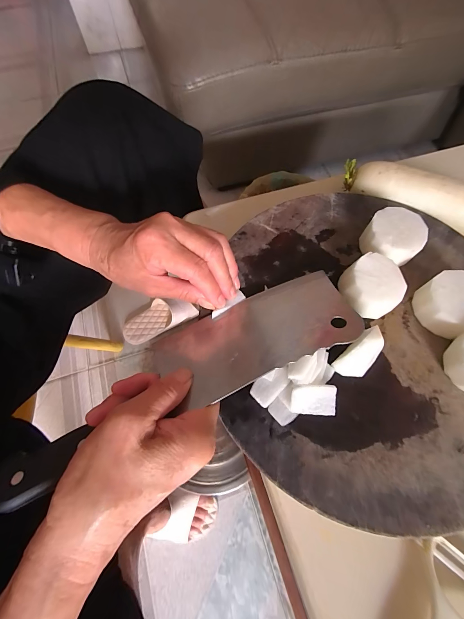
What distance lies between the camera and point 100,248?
0.239 meters

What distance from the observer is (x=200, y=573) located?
58.2 centimetres

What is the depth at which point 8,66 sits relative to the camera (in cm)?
130.2

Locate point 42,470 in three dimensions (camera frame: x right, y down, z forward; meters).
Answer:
(-0.117, 0.098, 0.178)

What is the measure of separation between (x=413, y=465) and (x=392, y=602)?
0.318 ft

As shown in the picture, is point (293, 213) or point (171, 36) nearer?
point (293, 213)

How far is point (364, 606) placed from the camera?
0.695 feet

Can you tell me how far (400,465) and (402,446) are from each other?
1.3cm

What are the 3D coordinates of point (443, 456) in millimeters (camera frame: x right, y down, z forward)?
(160, 110, 215)

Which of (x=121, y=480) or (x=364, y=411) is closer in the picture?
(x=121, y=480)

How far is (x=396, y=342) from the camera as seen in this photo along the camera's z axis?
24.9 centimetres

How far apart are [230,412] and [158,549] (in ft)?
1.875

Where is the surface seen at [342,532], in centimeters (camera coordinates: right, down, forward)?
(8.7, 17.4, 22.7)

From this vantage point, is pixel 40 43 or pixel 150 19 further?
pixel 40 43

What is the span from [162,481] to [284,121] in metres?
0.917

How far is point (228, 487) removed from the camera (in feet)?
1.864

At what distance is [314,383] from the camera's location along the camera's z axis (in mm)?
223

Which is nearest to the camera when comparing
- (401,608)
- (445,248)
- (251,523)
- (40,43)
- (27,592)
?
(27,592)

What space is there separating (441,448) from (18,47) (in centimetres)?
221.6

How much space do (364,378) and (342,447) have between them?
0.057m

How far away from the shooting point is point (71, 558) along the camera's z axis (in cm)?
13.9

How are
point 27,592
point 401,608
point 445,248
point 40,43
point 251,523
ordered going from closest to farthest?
point 27,592 < point 401,608 < point 445,248 < point 251,523 < point 40,43

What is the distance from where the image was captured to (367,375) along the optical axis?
0.238 metres
